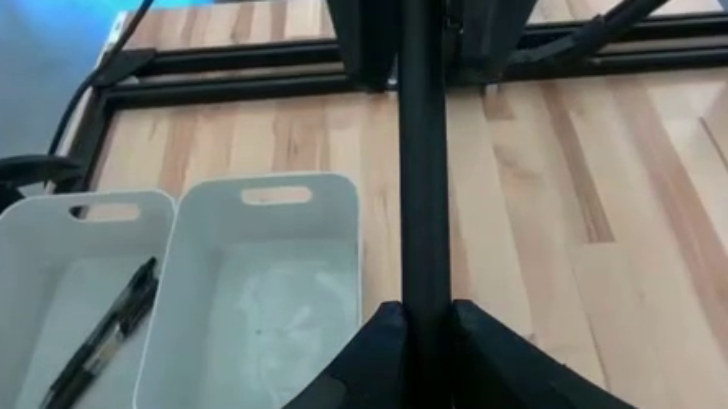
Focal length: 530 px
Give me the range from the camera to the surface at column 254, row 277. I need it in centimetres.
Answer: about 45.3 centimetres
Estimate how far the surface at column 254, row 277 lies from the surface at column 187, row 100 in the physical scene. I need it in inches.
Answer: about 9.6 inches
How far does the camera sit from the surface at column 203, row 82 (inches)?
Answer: about 23.2 inches
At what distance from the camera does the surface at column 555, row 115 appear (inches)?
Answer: about 21.6 inches
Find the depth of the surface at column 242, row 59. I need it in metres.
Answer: about 0.613 metres
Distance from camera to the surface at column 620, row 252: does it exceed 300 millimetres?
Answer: yes
